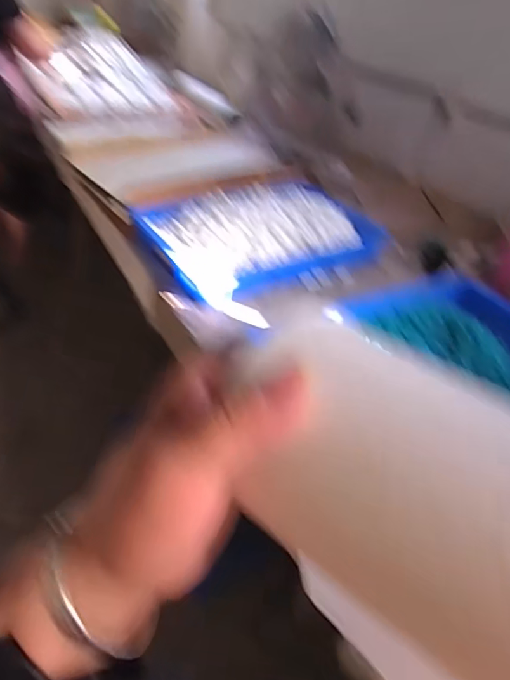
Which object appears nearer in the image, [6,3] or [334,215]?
[334,215]

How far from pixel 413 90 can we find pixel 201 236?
3.204ft

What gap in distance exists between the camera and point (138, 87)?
8.000 ft

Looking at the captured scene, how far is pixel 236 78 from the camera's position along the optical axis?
225.4 cm

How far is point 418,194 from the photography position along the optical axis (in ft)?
5.35

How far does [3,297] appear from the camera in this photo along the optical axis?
2.02 meters

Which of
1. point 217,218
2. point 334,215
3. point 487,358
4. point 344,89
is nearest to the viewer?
point 487,358

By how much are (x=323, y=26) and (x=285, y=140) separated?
1.276 feet

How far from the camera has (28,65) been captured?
1969 mm

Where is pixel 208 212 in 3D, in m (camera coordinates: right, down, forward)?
(-0.110, -0.301, 1.095)

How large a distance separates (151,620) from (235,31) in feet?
8.14

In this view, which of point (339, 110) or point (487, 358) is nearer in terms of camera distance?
point (487, 358)

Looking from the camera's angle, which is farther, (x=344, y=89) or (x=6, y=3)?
(x=6, y=3)

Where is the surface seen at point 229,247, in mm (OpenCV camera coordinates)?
(-57, -210, 1059)

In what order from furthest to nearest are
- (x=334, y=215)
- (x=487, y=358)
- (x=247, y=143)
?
(x=247, y=143) → (x=334, y=215) → (x=487, y=358)

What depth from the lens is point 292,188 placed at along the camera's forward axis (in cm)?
127.6

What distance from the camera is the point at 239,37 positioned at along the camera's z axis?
2.15 m

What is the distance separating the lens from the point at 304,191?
1.27 metres

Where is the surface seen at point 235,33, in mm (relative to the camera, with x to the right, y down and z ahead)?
(-89, -1411, 2140)

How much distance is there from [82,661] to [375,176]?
1.73 meters

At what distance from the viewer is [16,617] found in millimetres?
174

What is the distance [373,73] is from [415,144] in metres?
0.27

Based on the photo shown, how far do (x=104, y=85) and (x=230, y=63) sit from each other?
705 millimetres
